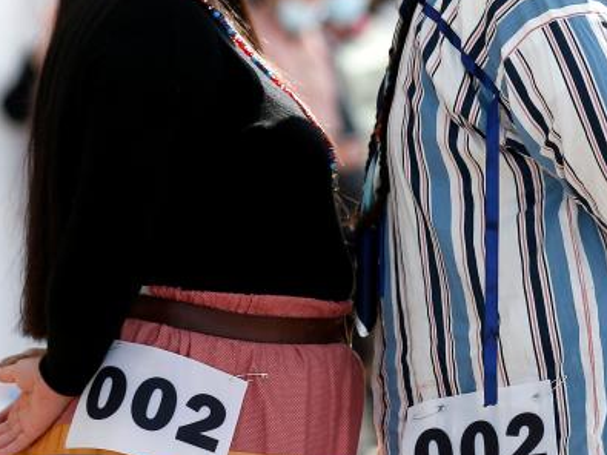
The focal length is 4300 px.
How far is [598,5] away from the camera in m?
4.87

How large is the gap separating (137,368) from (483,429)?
551mm

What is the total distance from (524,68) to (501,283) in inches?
10.4

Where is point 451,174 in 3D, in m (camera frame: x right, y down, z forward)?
(0.17, -0.06, 5.00)

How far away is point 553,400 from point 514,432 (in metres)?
0.06

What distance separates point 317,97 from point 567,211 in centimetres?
1050

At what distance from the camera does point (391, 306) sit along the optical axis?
5223 millimetres

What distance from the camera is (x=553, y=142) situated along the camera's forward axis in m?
4.85

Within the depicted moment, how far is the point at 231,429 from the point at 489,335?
1.51 feet

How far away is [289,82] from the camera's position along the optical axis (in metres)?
5.75

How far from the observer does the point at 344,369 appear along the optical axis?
5.46 meters

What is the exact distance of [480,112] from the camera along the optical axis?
493 centimetres

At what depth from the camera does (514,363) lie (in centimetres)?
495

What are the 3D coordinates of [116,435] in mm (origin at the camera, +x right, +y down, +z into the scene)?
(-232, 257, 5316)

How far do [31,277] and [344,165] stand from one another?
9.65 metres

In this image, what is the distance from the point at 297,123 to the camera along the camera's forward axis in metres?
5.39

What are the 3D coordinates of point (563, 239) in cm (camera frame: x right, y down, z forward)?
(30, 1, 497)

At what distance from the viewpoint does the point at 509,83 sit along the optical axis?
16.0ft
